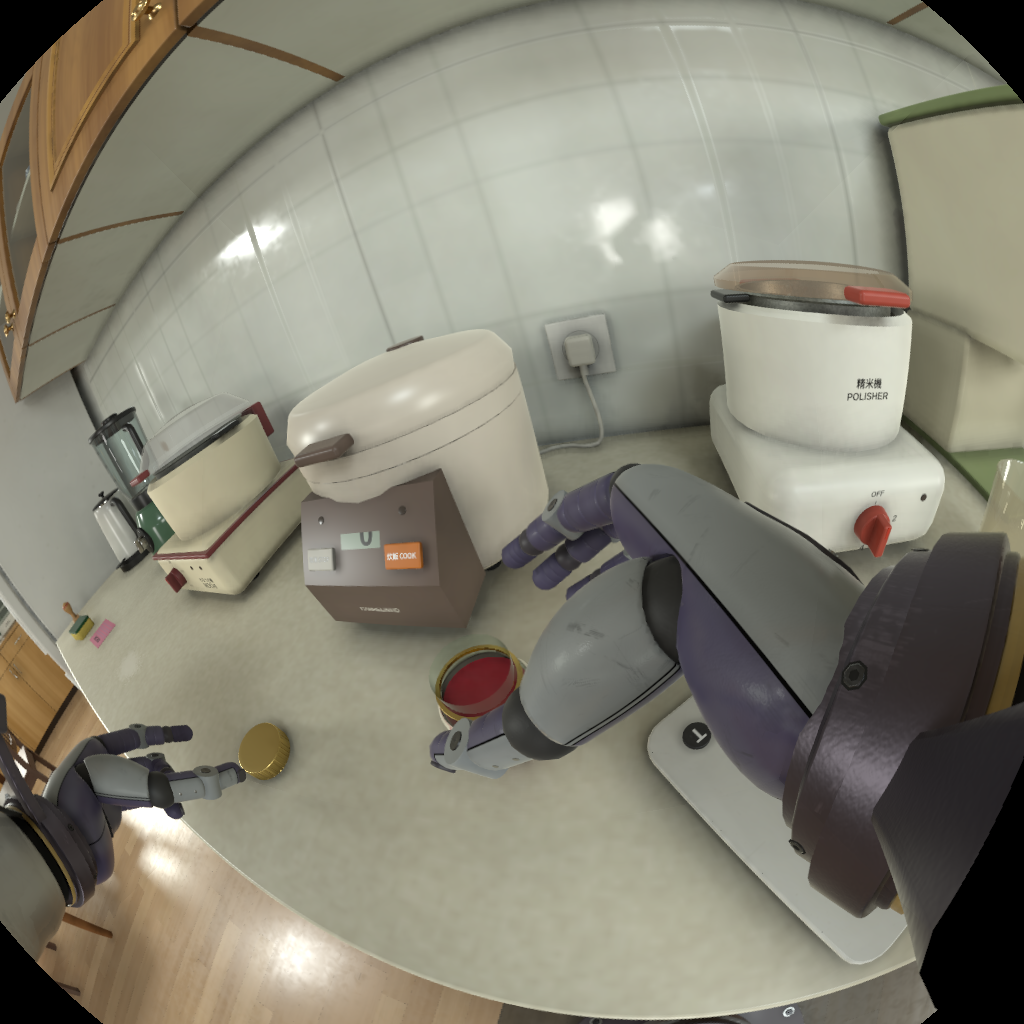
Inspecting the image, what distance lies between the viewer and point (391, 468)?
11.57 inches

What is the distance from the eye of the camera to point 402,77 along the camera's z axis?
0.286 metres

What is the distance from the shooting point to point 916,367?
0.321m

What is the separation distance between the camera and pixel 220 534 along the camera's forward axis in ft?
1.485

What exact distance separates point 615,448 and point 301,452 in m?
0.406

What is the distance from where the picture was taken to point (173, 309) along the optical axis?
558 mm

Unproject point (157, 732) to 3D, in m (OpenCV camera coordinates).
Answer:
(-0.292, 0.182, 0.194)

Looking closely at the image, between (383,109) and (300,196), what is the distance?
18.9 cm

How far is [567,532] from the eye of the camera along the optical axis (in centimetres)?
18.0

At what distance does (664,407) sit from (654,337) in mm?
105

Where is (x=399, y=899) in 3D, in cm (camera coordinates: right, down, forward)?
(-7.0, 24.2, 15.4)

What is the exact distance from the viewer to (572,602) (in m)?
0.090

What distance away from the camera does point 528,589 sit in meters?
0.362

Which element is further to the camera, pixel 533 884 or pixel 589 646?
pixel 533 884

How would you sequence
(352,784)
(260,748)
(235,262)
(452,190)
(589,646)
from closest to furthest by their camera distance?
(589,646) < (352,784) < (260,748) < (452,190) < (235,262)

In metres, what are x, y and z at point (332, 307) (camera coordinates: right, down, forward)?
(-0.287, -0.327, 0.528)

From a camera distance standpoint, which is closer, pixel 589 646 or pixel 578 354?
pixel 589 646

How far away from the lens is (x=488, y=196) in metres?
0.397

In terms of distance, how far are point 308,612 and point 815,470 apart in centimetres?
52.9

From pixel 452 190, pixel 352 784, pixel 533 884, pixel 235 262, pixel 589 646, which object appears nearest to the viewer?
pixel 589 646

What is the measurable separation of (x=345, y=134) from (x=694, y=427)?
685 millimetres

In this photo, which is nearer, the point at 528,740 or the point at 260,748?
the point at 528,740

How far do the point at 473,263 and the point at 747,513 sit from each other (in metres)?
0.521
